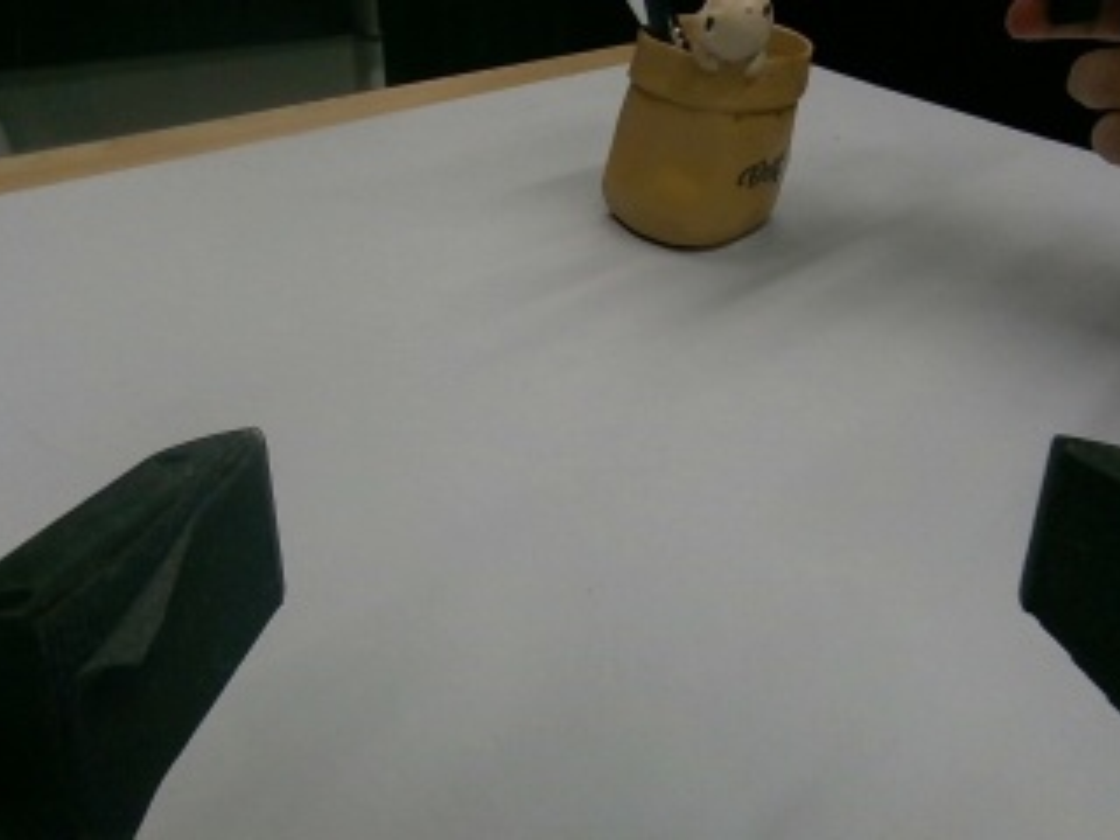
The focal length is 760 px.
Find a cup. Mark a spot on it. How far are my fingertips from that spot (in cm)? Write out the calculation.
Where the fingertips would meet: at (639, 471), depth ~ 11.4 cm
Cup: at (705, 148), depth ~ 30.4 cm
Forward = object depth - fingertip depth = 30.4 - 11.4 = 19.0 cm
Right of the fingertips ~ 4.3 cm
Down from the fingertips ~ -11.7 cm
Distance = sqrt(forward**2 + right**2 + down**2) = sqrt(19.0**2 + 4.3**2 + (-11.7)**2) = 22.7 cm
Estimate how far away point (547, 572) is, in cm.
19.5
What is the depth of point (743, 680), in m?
0.175
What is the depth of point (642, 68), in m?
0.303
